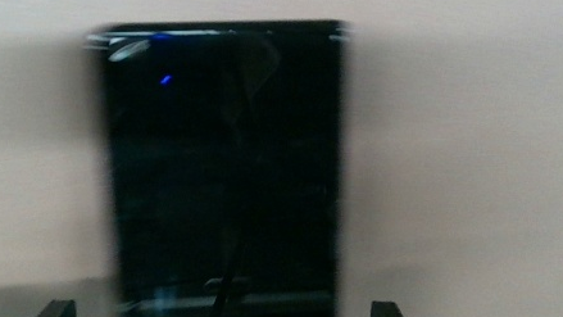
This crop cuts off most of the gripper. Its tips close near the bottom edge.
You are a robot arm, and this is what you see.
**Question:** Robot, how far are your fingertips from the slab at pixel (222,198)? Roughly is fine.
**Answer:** About 4 centimetres straight-line.

